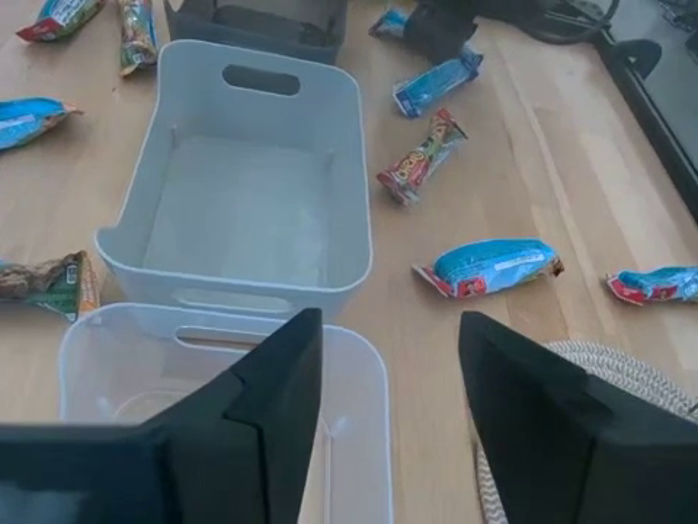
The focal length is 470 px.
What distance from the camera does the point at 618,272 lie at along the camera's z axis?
1.294ft

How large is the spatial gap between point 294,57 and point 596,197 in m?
0.320

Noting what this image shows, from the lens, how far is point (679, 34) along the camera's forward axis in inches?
128.96

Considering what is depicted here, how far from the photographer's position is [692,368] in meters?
0.364

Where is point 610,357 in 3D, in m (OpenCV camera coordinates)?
(0.190, 0.069, 0.343)

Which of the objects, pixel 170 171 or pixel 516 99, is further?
pixel 516 99

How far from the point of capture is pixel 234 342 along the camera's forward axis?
282 millimetres

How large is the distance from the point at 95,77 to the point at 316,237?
24.1cm

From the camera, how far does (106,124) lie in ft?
1.214

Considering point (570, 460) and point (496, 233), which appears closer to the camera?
point (570, 460)

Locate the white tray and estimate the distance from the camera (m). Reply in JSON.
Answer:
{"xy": [243, 182], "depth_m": 0.367}

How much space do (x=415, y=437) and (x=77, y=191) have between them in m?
0.279

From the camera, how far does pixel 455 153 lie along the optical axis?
0.454 m

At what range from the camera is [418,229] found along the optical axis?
1.257ft

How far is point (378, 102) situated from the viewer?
0.473m

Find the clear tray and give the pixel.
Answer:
(112, 371)

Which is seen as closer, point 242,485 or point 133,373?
point 242,485

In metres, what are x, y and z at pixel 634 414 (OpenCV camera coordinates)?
(0.038, 0.020, 0.063)

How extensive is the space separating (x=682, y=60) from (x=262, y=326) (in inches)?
149.43
